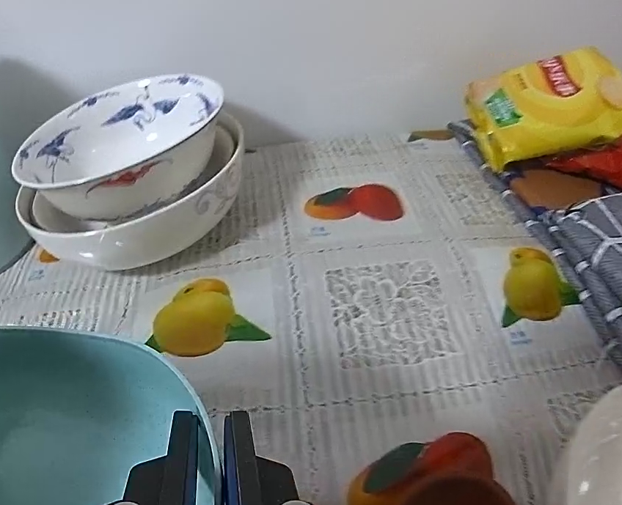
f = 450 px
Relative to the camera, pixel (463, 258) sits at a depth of 33 cm.
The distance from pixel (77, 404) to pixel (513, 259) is 30 cm.
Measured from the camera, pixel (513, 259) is 32 cm away.
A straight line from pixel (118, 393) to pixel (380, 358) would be 17 cm long.
